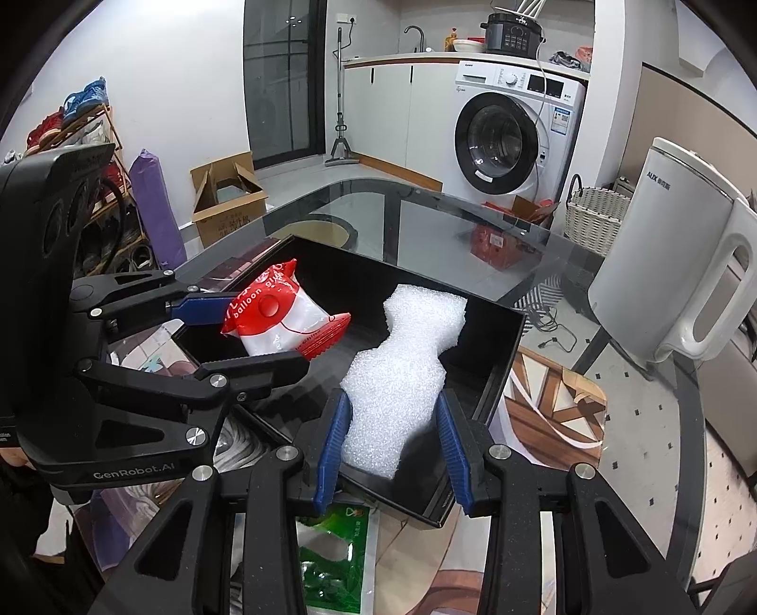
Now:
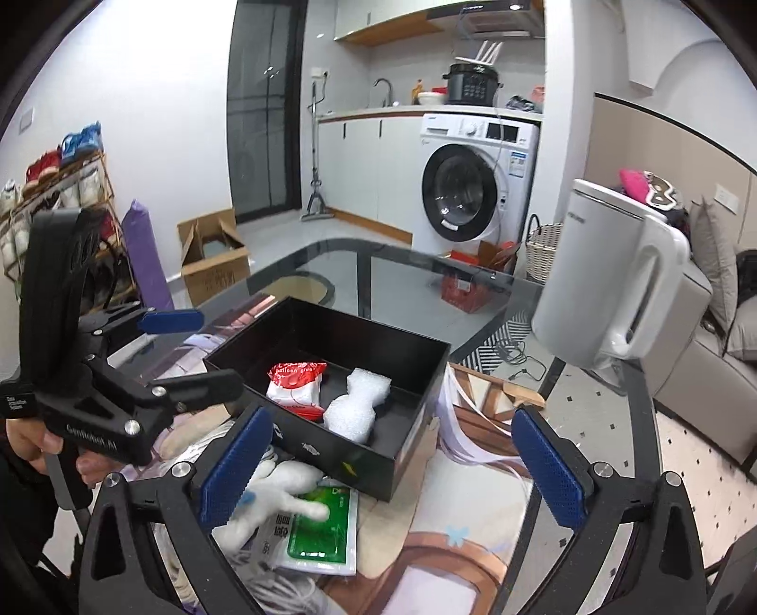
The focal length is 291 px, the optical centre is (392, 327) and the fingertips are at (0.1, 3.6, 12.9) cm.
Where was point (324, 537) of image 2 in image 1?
[336, 574]
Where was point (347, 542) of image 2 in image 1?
[363, 581]
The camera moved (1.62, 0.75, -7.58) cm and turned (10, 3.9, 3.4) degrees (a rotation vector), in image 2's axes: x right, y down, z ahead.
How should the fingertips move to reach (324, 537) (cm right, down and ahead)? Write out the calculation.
Same point in image 1: (336, 574)
Lens distortion: too large to triangulate
Depth by eye ≈ 15.8 cm
Right of the camera ≈ -4.7 cm
Down from the camera ≈ 14.4 cm
From the fingertips = (right, down, depth) − fingertips = (-4.7, 14.4, 15.8) − (0.1, 3.6, 12.9) = (-4.8, 10.8, 2.9) cm
Between the fingers? no
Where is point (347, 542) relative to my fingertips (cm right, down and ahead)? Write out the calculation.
Same point in image 1: (363, 581)
Lens distortion: too large to triangulate
Depth by eye ≈ 15.6 cm
Right of the camera ≈ -3.0 cm
Down from the camera ≈ 14.6 cm
From the fingertips = (right, down, depth) − fingertips = (-3.0, 14.6, 15.6) − (0.1, 3.6, 12.9) = (-3.1, 11.0, 2.7) cm
Between the fingers? no
